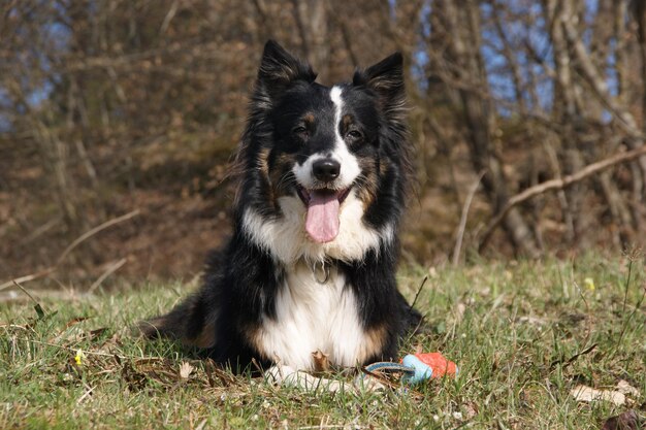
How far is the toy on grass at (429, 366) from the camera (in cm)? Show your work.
Edges: (403, 377), (458, 369)
Actual size ≈ 28.3 cm
Apparent size = √((458 − 403)² + (377 − 369)²) = 56 px
Focal length ≈ 710 px
Depth = focal length × actual size / apparent size = 710 × 28.3 / 56 = 358.8 cm
